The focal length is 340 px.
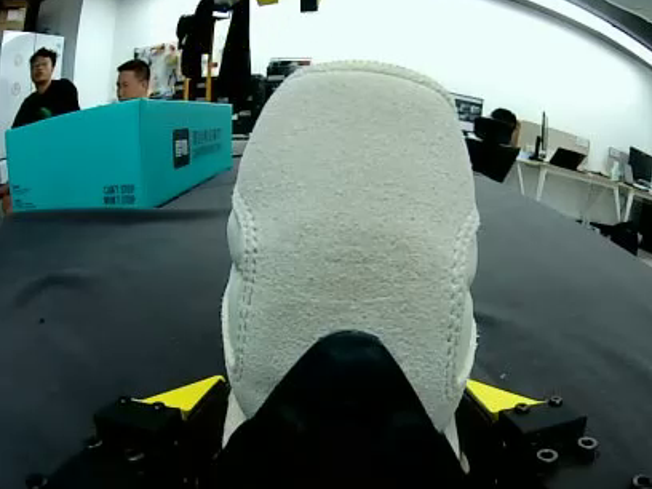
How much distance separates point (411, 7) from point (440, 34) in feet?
1.26

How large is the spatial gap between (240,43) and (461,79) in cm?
205.8

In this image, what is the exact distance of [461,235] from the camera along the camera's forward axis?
0.247ft

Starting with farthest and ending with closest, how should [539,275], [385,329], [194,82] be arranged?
[194,82] → [539,275] → [385,329]

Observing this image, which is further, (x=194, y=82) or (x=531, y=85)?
(x=531, y=85)

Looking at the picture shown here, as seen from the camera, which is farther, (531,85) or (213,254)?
(531,85)

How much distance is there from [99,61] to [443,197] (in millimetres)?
3970

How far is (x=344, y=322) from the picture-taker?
0.233 ft

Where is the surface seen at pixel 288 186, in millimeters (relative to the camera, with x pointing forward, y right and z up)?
(75, -8, 13)

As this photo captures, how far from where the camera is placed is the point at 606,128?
2.79 meters

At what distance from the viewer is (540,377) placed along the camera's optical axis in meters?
0.14

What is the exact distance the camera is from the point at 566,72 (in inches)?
103.17

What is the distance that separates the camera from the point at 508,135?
1.84 meters

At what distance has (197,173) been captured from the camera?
1.693 ft

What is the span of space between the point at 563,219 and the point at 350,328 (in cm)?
56.4

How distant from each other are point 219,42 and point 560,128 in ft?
11.59

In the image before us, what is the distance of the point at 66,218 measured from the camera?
34.0cm

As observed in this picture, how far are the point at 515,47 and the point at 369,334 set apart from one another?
3.76m

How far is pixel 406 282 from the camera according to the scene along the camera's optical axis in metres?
0.07

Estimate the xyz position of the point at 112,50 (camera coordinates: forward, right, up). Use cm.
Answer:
(271.7, -237.7, 215.2)

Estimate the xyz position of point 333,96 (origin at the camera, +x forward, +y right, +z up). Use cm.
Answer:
(7.6, 0.1, 3.5)

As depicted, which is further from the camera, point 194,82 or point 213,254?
point 194,82

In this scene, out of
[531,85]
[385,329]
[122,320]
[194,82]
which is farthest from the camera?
[531,85]
